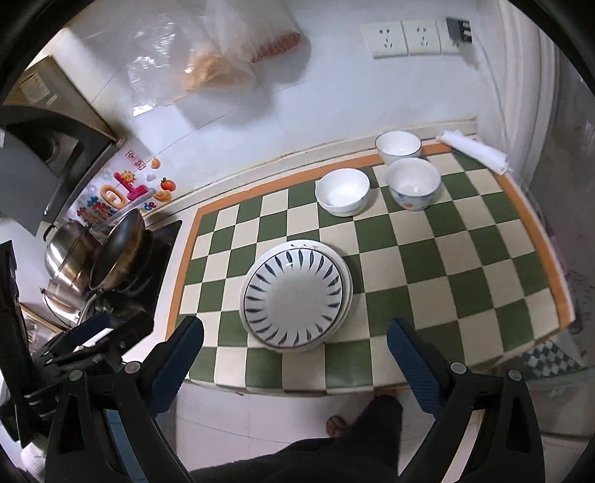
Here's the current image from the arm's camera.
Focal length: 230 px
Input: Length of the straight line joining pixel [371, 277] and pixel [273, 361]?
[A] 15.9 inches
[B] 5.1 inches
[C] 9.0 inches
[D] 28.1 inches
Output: C
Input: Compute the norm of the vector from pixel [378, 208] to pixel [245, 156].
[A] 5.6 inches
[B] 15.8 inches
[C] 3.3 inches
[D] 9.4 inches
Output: B
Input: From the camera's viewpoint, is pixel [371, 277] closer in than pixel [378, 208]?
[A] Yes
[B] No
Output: A
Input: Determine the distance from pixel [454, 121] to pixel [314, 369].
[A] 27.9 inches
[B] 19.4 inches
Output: A
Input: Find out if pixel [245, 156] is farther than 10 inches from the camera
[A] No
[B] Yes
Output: B
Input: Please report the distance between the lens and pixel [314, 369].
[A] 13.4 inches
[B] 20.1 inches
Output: A
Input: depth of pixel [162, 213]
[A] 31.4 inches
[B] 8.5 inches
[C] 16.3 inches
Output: A
